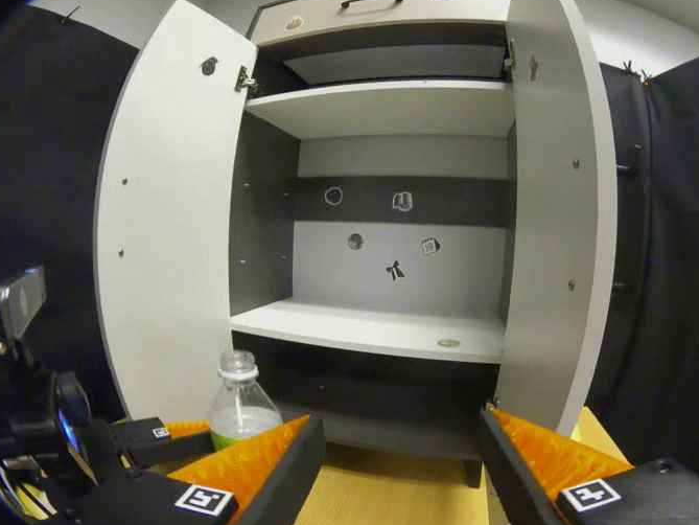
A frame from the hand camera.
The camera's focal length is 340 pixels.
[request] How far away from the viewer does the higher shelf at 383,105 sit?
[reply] ~54 cm
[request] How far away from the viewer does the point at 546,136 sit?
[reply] ~26 cm
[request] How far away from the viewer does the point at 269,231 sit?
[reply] ~68 cm
